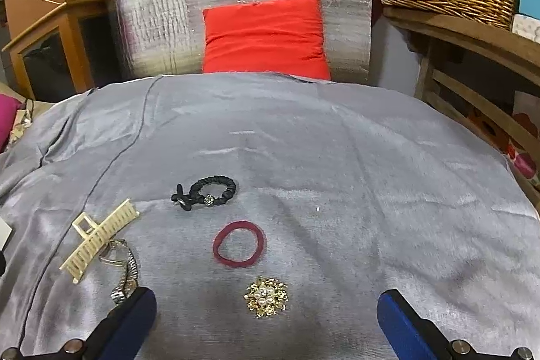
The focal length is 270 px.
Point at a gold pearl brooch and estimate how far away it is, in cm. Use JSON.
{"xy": [265, 296], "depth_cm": 21.8}
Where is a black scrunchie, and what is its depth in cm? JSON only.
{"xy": [208, 192], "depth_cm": 34.1}
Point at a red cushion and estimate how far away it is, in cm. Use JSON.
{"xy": [264, 36], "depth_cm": 71.5}
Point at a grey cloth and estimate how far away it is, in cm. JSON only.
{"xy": [346, 188], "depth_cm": 32.1}
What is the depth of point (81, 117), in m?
0.56
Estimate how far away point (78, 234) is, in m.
0.31
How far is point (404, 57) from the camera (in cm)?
83.2
